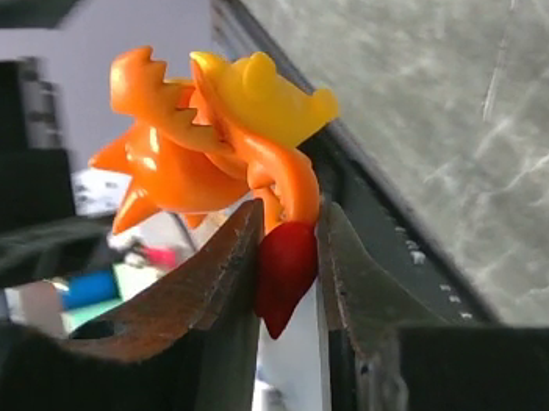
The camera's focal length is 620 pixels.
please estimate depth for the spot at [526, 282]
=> 33.4 cm
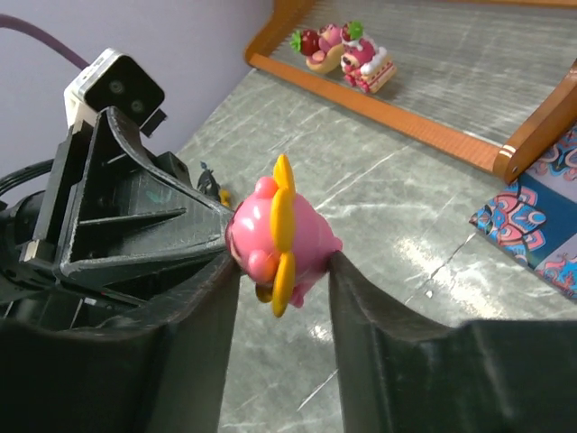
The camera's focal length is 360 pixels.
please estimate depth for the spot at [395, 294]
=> 29.7 cm
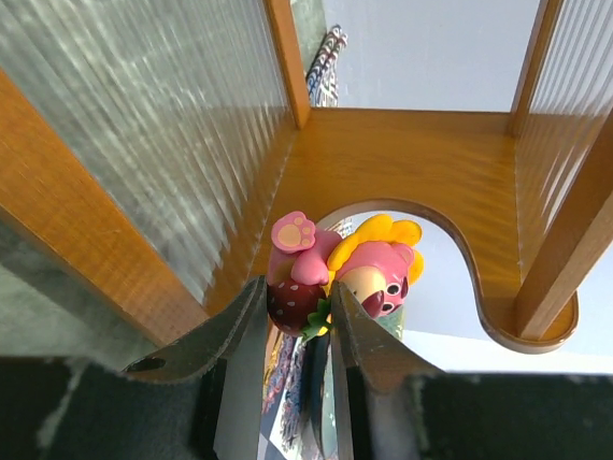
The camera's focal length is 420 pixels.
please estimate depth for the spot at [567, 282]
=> 13.7 cm
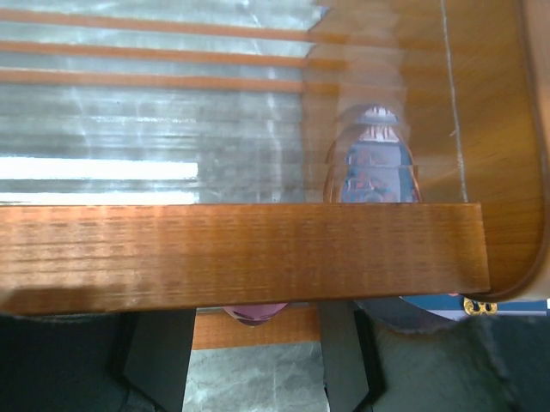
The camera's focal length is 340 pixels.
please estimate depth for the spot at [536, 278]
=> 6.3 cm
